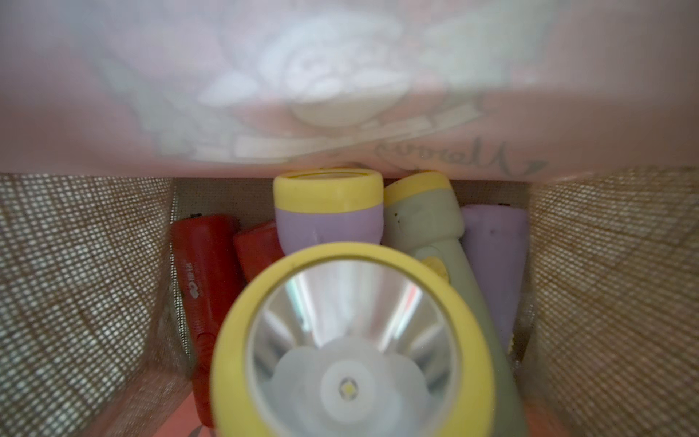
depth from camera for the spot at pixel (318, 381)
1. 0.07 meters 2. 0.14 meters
1. 0.07 meters
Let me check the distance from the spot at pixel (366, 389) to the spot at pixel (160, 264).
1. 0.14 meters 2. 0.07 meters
1. 0.14 meters
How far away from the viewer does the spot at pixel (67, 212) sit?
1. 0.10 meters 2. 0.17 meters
1. 0.10 meters
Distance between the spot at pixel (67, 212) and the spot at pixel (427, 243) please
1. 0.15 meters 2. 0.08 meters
1. 0.15 meters
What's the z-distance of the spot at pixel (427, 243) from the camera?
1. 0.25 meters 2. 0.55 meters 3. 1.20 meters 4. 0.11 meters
4. 0.11 meters
